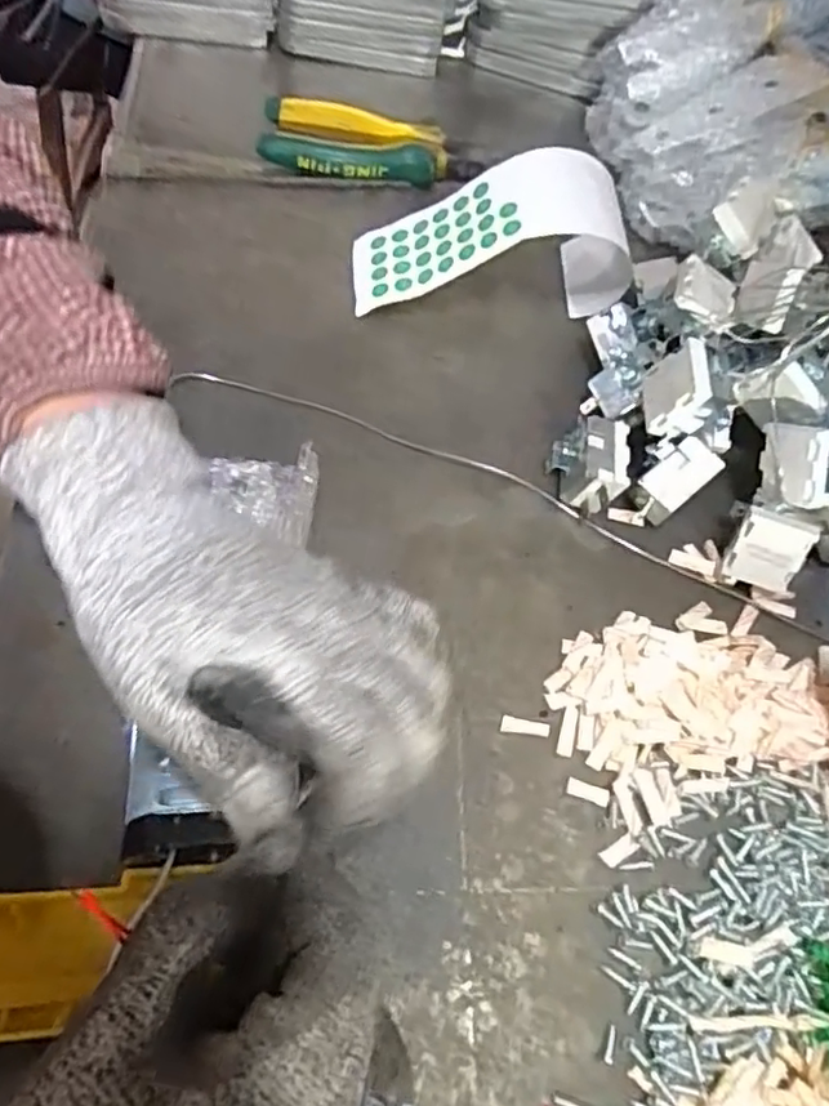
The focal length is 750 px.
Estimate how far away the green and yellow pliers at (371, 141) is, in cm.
46.4
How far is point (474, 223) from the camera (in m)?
0.377
